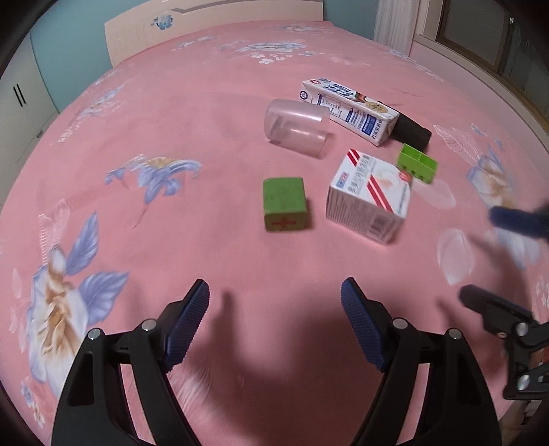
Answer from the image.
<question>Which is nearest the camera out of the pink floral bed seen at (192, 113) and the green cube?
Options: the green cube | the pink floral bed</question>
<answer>the green cube</answer>
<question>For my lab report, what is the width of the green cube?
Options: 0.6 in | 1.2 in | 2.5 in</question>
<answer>1.2 in</answer>
